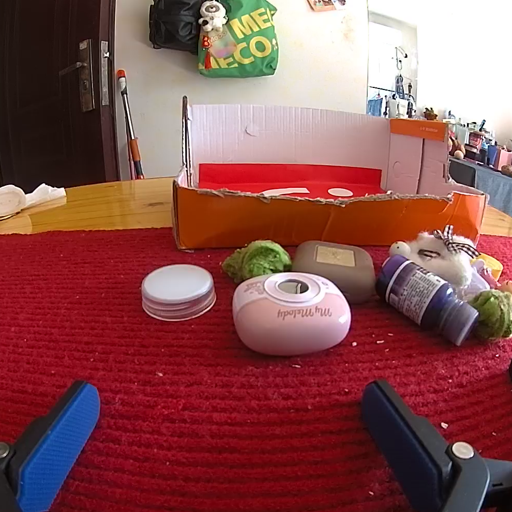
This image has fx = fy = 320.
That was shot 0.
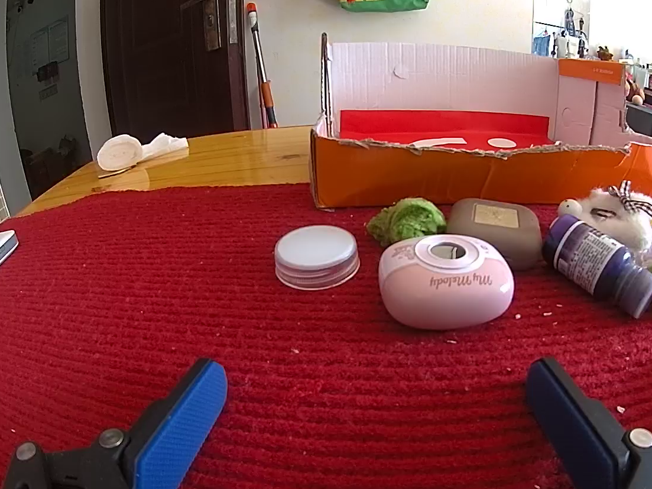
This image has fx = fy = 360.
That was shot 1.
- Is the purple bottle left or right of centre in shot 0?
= right
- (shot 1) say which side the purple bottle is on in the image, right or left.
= right
